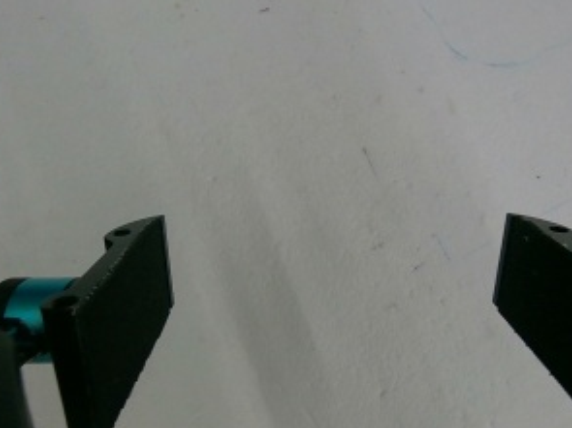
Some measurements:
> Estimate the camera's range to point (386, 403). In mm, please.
185mm.
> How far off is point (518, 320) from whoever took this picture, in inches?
3.7in.
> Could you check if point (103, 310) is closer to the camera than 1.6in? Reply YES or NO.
NO.
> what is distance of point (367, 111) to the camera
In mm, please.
204mm.
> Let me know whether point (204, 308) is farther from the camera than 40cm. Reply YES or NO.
NO.
